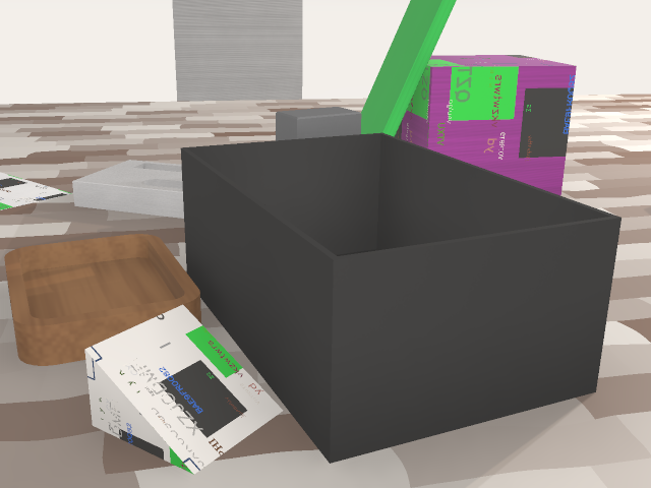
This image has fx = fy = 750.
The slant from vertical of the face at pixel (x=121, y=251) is 0 degrees.
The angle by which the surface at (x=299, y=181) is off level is 90 degrees.
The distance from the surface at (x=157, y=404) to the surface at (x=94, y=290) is 12 centimeters.
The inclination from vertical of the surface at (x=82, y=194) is 0 degrees.
